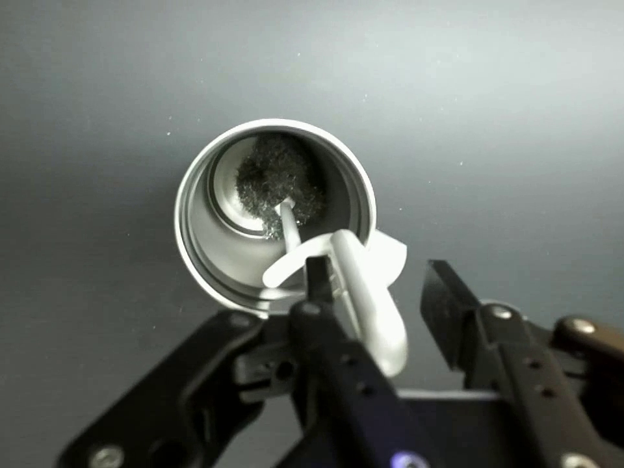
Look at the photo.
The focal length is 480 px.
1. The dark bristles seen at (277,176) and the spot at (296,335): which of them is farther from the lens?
dark bristles seen at (277,176)
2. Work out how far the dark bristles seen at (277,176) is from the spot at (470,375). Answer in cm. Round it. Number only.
31
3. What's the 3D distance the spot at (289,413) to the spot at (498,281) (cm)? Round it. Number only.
25
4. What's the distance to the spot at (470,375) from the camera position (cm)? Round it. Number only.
13
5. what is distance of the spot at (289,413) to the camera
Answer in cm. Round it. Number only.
48
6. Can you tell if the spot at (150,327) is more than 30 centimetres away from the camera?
Yes
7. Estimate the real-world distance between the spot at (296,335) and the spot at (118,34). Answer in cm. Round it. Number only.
37
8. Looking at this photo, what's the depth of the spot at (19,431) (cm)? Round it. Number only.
44
